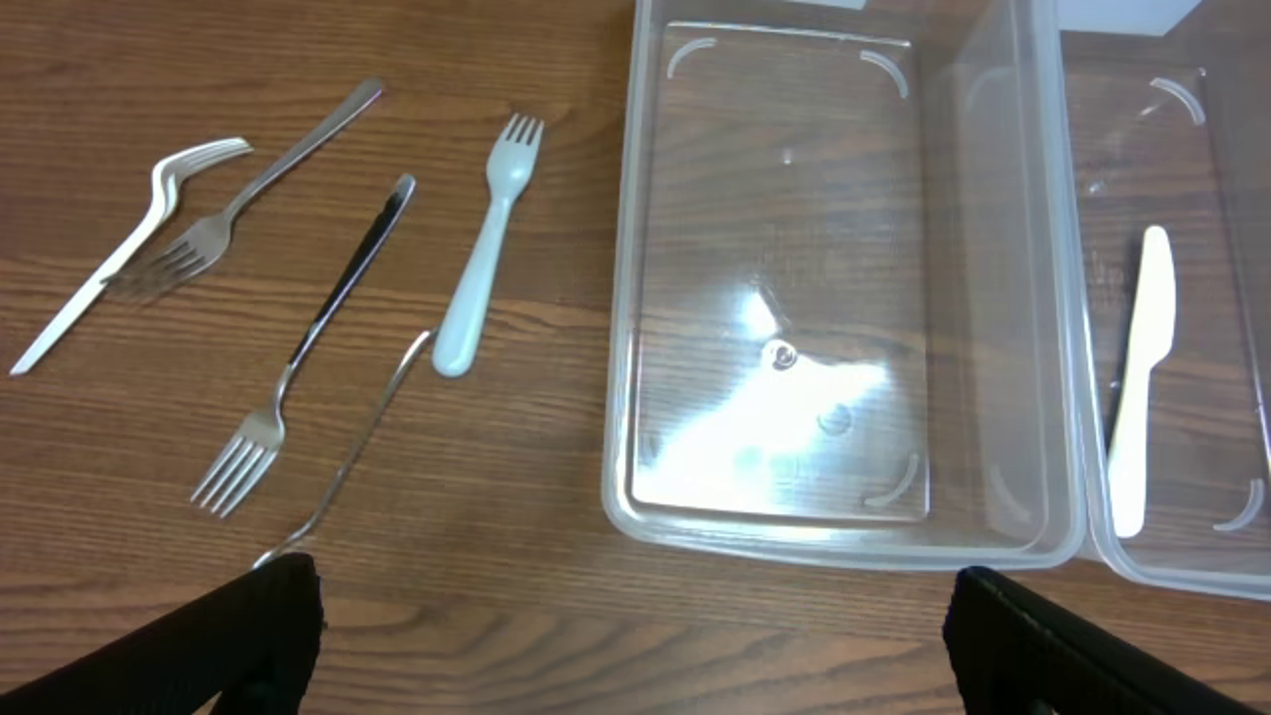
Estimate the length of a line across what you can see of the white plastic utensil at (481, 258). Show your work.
True span ≈ 15.9 cm
Edges: (445, 374), (526, 116)
Apparent span = sqrt((526 - 445)^2 + (374 - 116)^2) = 270 px
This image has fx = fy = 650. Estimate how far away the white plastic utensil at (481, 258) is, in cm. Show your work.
Distance from the camera = focal length * true span / apparent span = 650 * 15.9 / 270 = 38.3 cm
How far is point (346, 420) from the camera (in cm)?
33.7
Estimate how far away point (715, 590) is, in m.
0.325
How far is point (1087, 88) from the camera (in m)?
0.399
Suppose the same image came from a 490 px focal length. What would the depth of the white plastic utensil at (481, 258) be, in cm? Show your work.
Distance from the camera = focal length * true span / apparent span = 490 * 15.9 / 270 = 28.9 cm
